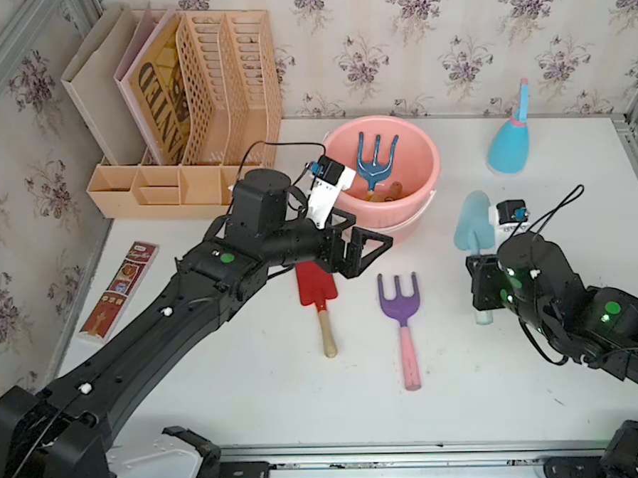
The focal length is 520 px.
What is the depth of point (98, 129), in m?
0.94
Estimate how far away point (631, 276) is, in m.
0.97
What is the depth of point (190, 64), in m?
1.07
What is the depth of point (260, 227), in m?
0.61
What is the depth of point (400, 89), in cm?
122.0
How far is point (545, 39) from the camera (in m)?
1.13
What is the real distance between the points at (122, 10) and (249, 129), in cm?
35.9
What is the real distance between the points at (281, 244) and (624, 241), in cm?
71.6
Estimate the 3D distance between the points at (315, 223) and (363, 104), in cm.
59.8
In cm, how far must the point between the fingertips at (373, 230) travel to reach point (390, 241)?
5.1
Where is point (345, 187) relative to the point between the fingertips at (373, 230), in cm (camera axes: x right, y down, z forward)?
-3.9, -6.7, -6.6
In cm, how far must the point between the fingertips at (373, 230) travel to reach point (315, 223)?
10.8
